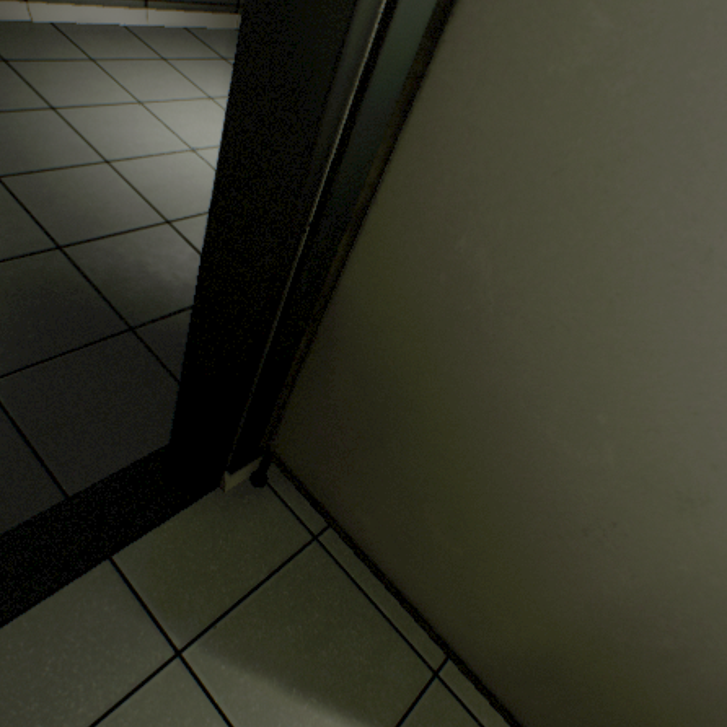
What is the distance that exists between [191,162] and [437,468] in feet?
7.66

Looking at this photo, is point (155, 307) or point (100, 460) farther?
point (155, 307)

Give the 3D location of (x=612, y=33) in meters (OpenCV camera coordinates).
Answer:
(0.29, -0.38, 0.66)

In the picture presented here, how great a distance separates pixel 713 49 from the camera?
0.61 metres

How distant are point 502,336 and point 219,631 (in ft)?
3.41

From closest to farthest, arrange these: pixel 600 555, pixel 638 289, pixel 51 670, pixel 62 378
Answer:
1. pixel 638 289
2. pixel 600 555
3. pixel 51 670
4. pixel 62 378

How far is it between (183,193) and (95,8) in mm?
1907

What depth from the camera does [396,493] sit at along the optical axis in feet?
3.95

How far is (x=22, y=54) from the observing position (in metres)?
2.85

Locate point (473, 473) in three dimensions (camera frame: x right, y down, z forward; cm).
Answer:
(21, 22, 104)

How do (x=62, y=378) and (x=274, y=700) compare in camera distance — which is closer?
(x=274, y=700)

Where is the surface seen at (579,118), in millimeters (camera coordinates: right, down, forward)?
(271, -310, 709)

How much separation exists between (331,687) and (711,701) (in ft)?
2.72

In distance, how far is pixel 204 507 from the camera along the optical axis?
150 cm

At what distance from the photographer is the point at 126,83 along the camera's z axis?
10.00ft

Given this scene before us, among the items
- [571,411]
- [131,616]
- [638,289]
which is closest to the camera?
[638,289]

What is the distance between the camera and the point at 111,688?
1.13 m

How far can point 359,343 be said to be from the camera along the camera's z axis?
1101 mm

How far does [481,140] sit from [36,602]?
1.36 m

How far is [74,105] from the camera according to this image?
2.70 metres

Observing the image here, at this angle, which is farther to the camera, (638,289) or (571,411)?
(571,411)

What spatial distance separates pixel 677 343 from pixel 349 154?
0.55m

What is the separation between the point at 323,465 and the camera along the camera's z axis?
135 centimetres
